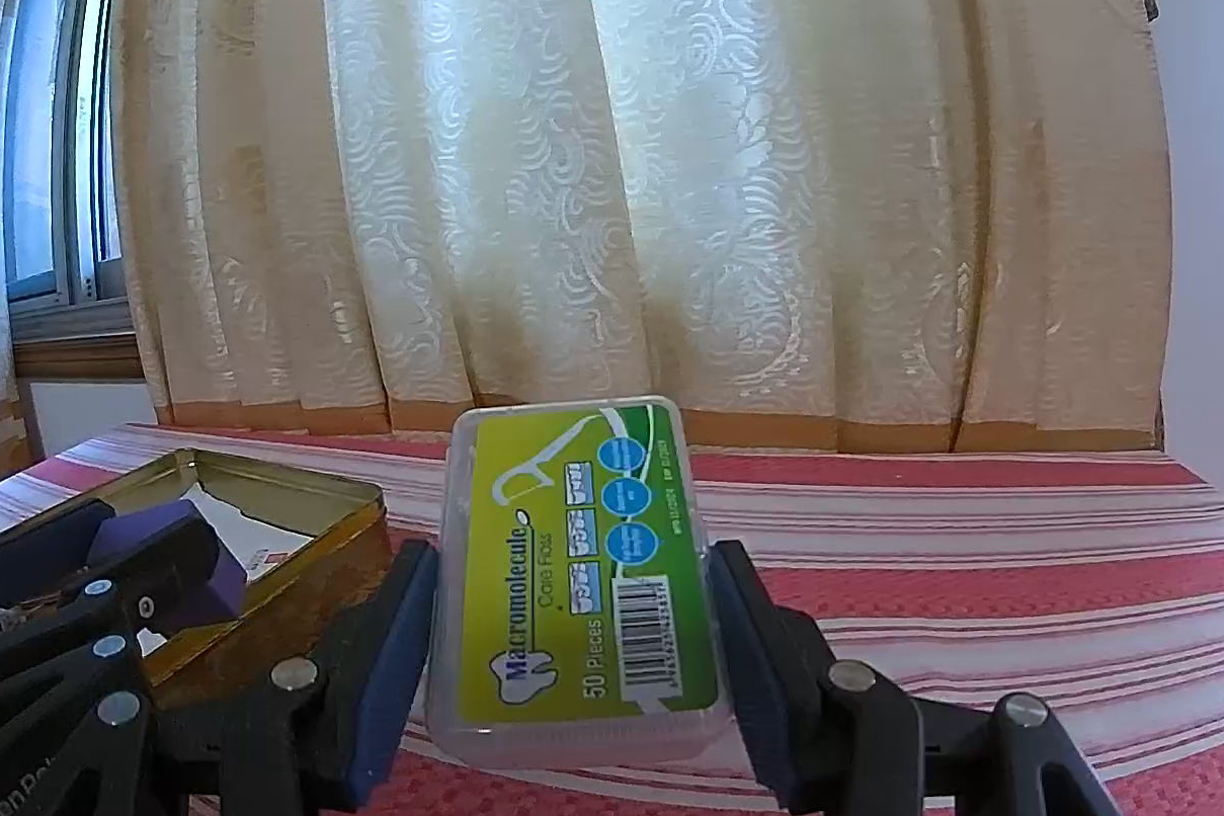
Is the width of the green label over 2 cm?
Options: Yes | No
=> Yes
which way should the purple block at (215, 602) move sideways to be horizontally centered in the image? one word please.
Options: left | right
=> right
Horizontal direction for moving the purple block at (215, 602) to the green label? (left/right)
Options: right | left
=> right
If the purple block at (215, 602) is the reference, is the green label closer to the camera or farther away?
Options: closer | farther
=> closer
